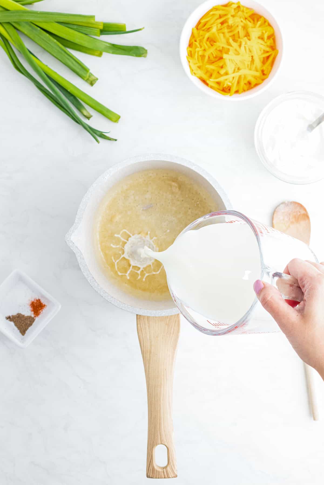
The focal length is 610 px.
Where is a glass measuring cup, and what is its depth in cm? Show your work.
Pixel: (269, 273)
Edge pixels: (218, 334), (278, 231)
Apparent size = √((278 − 218)² + (334 − 231)²) = 119 px
Physical size ≈ 11.0 cm
Depth = focal length × physical size ÷ apparent size = 610 × 11.0 ÷ 119 = 56.4 cm
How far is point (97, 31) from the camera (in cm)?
74.7
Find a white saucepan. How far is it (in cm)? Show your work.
Pixel: (145, 312)
Edge pixels: (126, 161), (162, 477)
Apparent size = √((162 − 126)² + (477 − 161)²) = 318 px
Physical size ≈ 34.9 cm
Depth = focal length × physical size ÷ apparent size = 610 × 34.9 ÷ 318 = 66.9 cm
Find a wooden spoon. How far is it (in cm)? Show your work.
Pixel: (299, 231)
Edge pixels: (289, 201), (314, 419)
Apparent size = √((314 − 289)² + (419 − 201)²) = 219 px
Physical size ≈ 27.0 cm
Depth = focal length × physical size ÷ apparent size = 610 × 27.0 ÷ 219 = 75.2 cm
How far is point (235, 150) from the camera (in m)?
0.77
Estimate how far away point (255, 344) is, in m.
0.77
